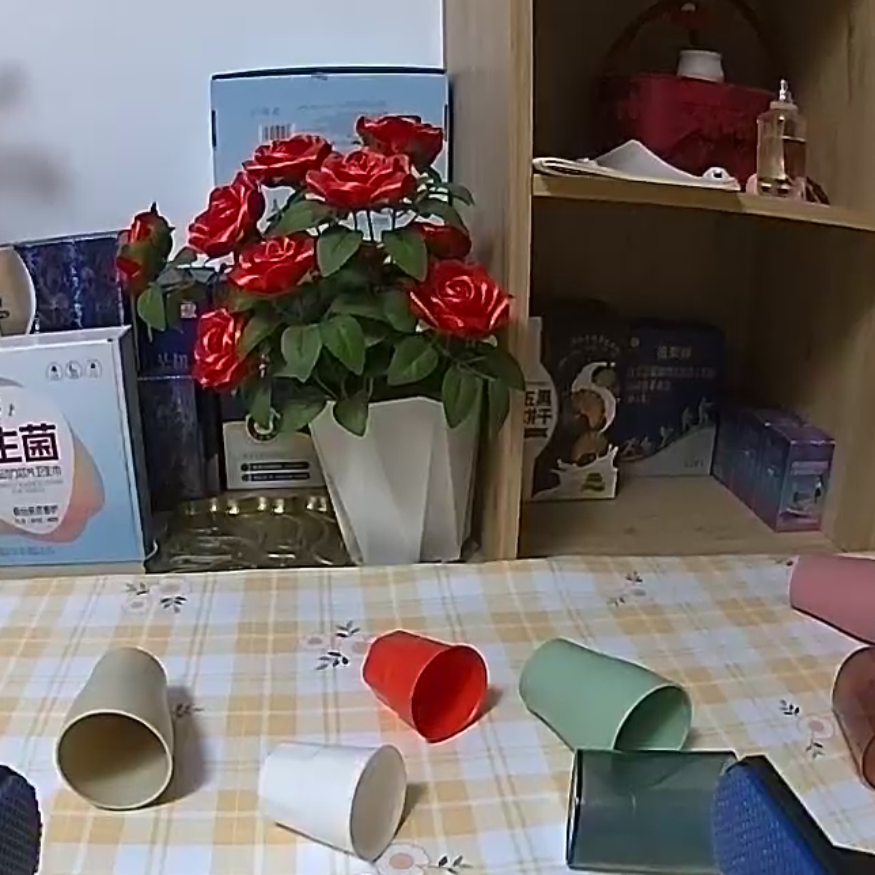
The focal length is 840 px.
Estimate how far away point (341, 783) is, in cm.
42.3
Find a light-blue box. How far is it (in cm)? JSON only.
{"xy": [10, 442], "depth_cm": 78.5}
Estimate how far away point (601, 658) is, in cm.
52.1
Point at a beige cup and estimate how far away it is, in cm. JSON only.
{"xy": [116, 742], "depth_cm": 50.2}
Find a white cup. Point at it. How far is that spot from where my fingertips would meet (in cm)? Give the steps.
Where the fingertips would meet: at (369, 745), depth ~ 13.1 cm
White cup: at (343, 798), depth ~ 41.9 cm
Ahead = object depth - fingertip depth = 41.9 - 13.1 = 28.8 cm
Right of the fingertips ~ -1.4 cm
Down from the fingertips ~ 10.6 cm
Distance = sqrt(ahead**2 + right**2 + down**2) = sqrt(28.8**2 + (-1.4)**2 + 10.6**2) = 30.7 cm
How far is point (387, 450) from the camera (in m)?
0.73
